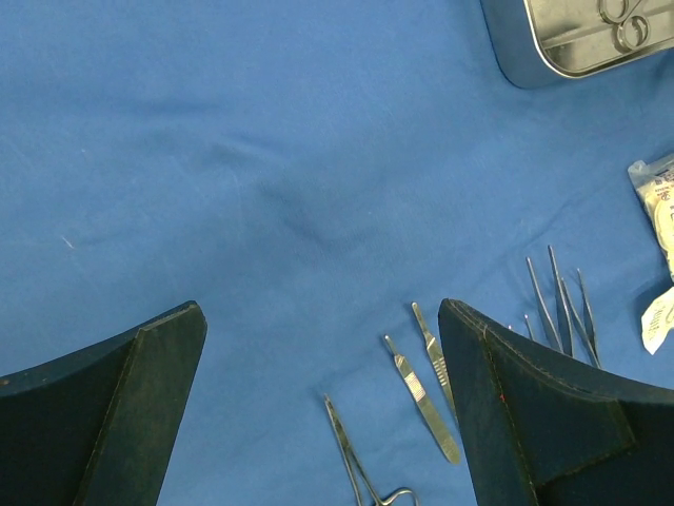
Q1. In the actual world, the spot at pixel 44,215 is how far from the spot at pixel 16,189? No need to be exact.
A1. ~2 centimetres

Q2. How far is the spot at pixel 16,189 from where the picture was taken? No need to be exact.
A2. ~22 centimetres

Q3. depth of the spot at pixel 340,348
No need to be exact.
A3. ~27 centimetres

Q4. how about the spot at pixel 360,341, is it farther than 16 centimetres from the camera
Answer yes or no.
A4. yes

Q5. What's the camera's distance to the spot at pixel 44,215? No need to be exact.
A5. ~22 centimetres

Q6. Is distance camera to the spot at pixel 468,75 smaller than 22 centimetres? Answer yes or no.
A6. no

